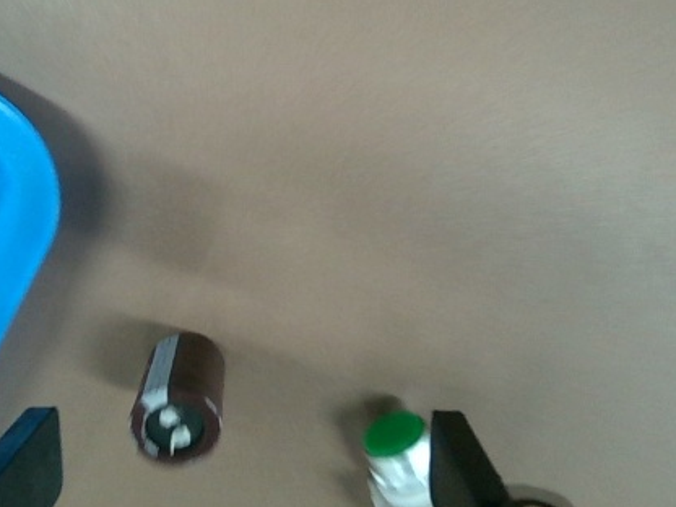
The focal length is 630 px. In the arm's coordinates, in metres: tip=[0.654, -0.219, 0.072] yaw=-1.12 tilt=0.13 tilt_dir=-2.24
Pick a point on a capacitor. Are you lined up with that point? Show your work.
Capacitor: pixel (176, 413)
Spot straight below the gripper: (246, 330)
Offset right in the picture: about -0.022 m
Offset up in the picture: about -0.009 m
Picture right, in the arm's axes = (cos(yaw), sin(yaw)) = (cos(-1.12), sin(-1.12)) = (0.436, -0.900)
Picture up, in the arm's axes = (-sin(yaw), cos(yaw)) = (0.900, 0.436)
Move = offset right * picture right + offset up * picture up = -0.022 * (0.436, -0.900) + (-0.009) * (0.900, 0.436) = (-0.018, 0.016) m
Target = tip + move = (0.654, -0.219) + (-0.018, 0.016) = (0.636, -0.203) m
Distance to move = sqrt((-0.018)^2 + 0.016^2) = 0.024 m
Lined up (within 0.02 m)? 0.024 >= 0.02, so no
